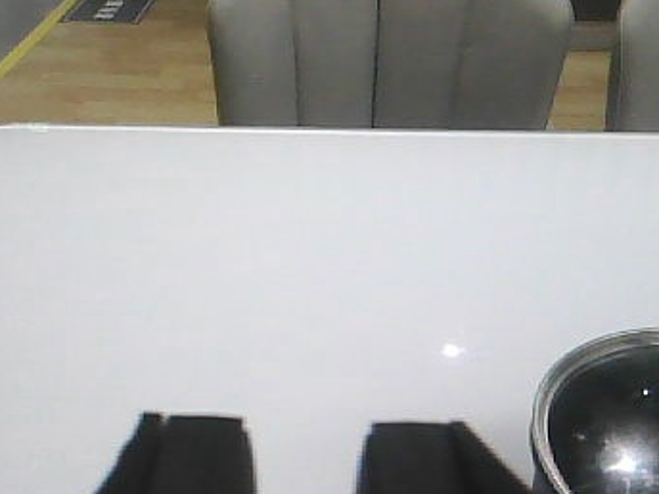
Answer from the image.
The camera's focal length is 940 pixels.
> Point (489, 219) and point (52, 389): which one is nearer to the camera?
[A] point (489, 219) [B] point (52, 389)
B
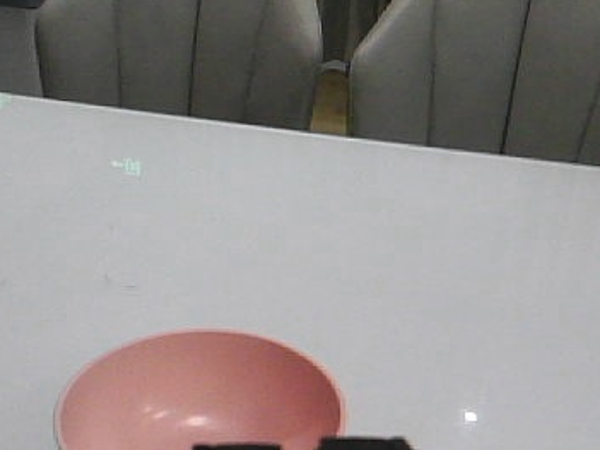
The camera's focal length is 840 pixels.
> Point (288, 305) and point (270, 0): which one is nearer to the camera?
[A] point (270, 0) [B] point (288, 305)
B
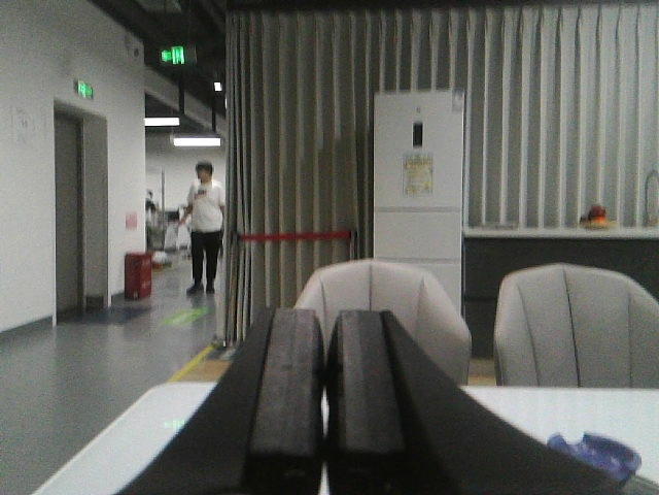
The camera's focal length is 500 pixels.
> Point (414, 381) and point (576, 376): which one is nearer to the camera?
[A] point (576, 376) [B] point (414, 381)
B
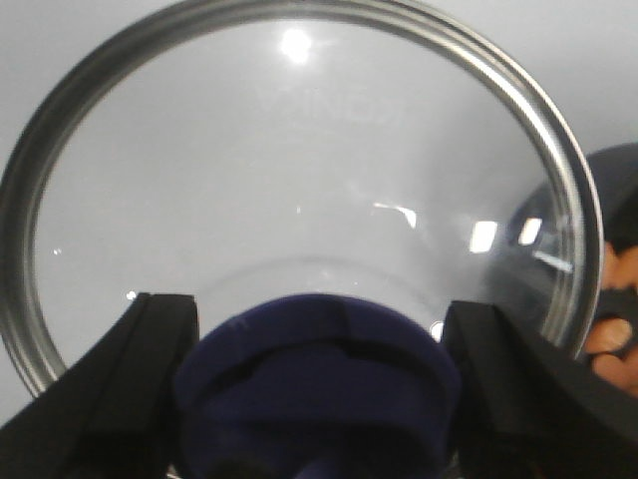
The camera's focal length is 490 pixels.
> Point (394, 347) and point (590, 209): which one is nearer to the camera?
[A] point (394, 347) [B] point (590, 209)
A
